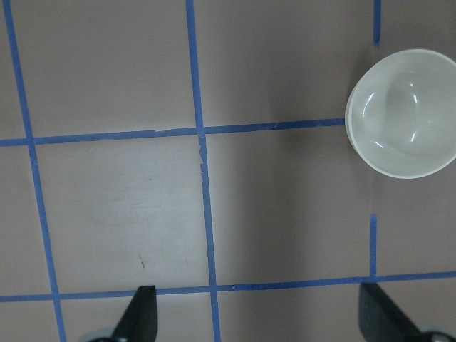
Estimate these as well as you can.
Input: how far the bowl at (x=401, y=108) from gripper fingers
Report lengths in inches.
Output: Roughly 16 in.
